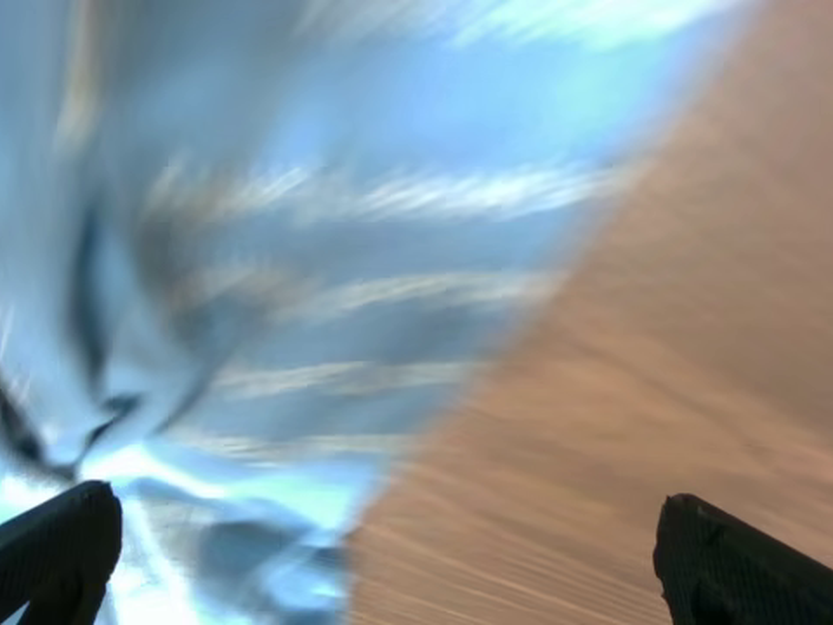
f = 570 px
the blue cloth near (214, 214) left-right offset relative to the gripper = Left 4.3 cm
hand-cam up/down offset from the gripper's centerline to the blue cloth = Up 3.3 cm
